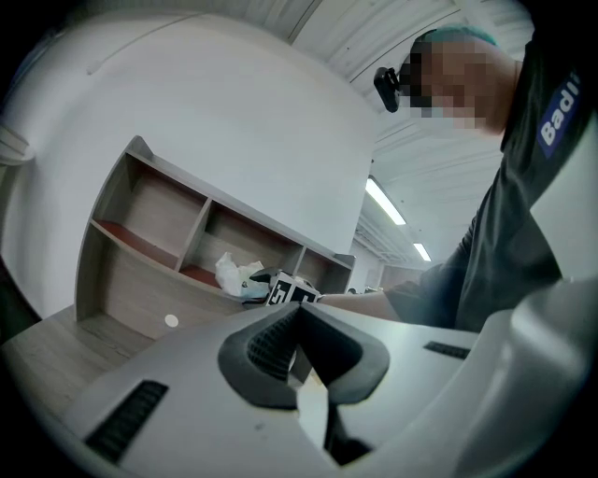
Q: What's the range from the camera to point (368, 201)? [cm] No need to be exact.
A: Point (368, 201) lies at roughly 257 cm from the camera.
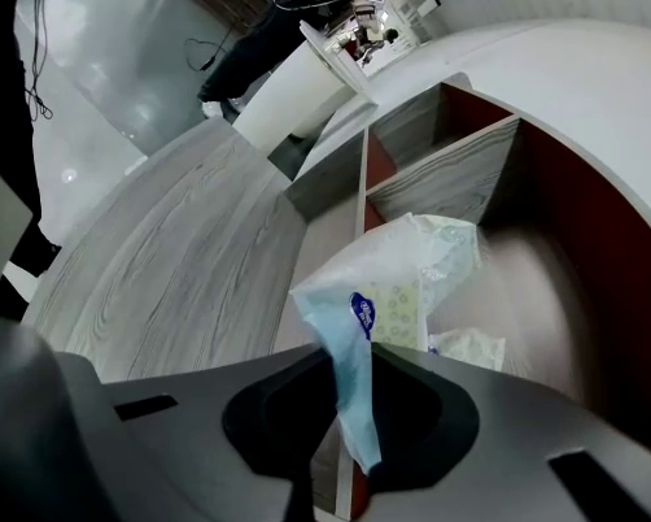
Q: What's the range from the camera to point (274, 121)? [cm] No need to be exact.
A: Point (274, 121) lies at roughly 88 cm from the camera.
